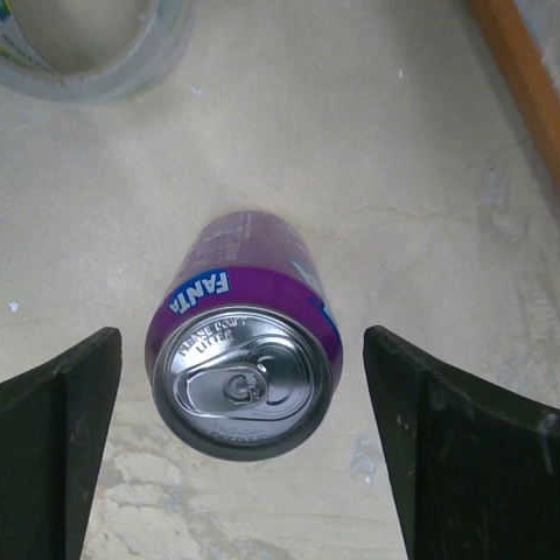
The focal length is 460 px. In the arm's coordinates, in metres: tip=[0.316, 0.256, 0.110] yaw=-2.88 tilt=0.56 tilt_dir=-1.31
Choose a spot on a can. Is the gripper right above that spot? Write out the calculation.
Can: at (244, 341)
Where the gripper would land: (242, 334)
Error right in the image ≈ 0.001 m
Error up in the image ≈ 0.006 m
Image right, in the arm's axes = (cos(yaw), sin(yaw)) = (cos(-2.88), sin(-2.88)) = (-0.966, -0.259)
Image up, in the arm's axes = (-sin(yaw), cos(yaw)) = (0.259, -0.966)
Move = error right × image right + error up × image up = 0.001 × (-0.966, -0.259) + 0.006 × (0.259, -0.966) = (0.001, -0.006) m
New position = tip + move = (0.316, 0.256) + (0.001, -0.006) = (0.317, 0.250) m
Distance to move = √(0.001² + (-0.006)²) = 0.006 m
Lined up (within 0.02 m)? 0.006 < 0.02, so yes
